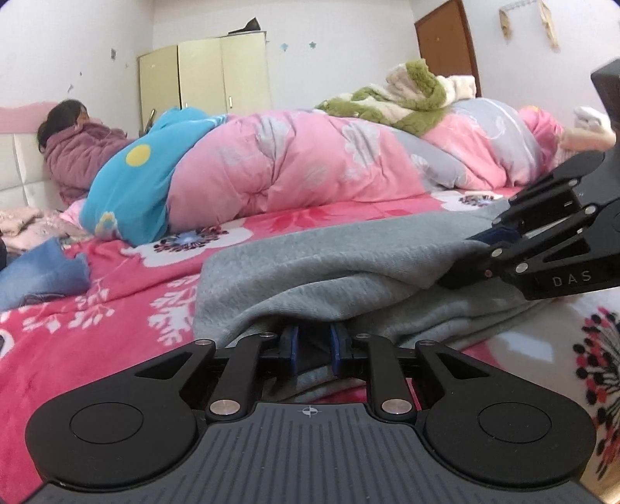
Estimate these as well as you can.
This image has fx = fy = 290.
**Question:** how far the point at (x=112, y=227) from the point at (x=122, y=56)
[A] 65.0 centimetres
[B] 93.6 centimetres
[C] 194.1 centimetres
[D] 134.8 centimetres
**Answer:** [C]

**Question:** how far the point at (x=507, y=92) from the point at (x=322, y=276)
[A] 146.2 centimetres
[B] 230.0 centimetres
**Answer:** [B]

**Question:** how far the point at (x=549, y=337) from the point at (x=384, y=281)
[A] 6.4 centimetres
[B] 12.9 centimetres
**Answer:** [B]

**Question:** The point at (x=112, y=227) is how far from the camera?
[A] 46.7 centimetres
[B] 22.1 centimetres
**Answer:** [A]

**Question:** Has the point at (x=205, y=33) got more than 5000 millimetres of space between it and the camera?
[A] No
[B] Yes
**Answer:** [A]

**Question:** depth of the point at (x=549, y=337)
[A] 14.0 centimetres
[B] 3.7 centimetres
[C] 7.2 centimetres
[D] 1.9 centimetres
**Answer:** [A]

